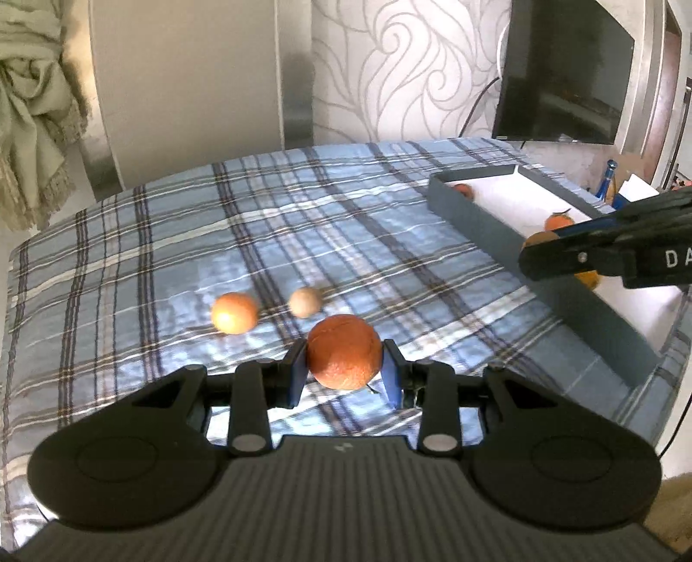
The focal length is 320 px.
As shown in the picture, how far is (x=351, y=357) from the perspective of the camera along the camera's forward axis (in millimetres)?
136

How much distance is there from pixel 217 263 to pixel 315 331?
180 mm

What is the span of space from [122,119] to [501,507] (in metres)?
0.565

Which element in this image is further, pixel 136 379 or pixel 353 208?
pixel 353 208

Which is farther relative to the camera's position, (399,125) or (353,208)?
(399,125)

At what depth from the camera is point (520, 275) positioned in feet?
0.890

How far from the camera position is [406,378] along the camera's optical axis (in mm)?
105

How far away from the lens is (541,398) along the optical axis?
0.071 meters

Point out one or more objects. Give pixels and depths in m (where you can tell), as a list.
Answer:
- blue plaid cloth (173, 260): 0.289 m
- grey box (482, 215): 0.292 m
- draped curtain (30, 108)
- orange fruit (235, 312): 0.214 m
- dark screen (562, 74): 0.632 m
- small beige fruit (305, 301): 0.232 m

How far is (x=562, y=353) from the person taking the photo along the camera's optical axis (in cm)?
20.3

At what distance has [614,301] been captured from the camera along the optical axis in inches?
9.47

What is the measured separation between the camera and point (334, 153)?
44.5 cm

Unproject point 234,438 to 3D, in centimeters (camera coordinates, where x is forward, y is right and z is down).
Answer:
(6.2, -2.5, 3.7)

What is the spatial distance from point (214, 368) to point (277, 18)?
48.6 cm

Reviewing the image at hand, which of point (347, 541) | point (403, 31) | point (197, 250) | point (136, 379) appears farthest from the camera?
point (403, 31)

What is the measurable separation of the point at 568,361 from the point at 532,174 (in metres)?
0.300

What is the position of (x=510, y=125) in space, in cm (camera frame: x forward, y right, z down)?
(67.3, 41.2, -36.7)

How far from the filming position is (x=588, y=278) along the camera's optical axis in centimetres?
24.0
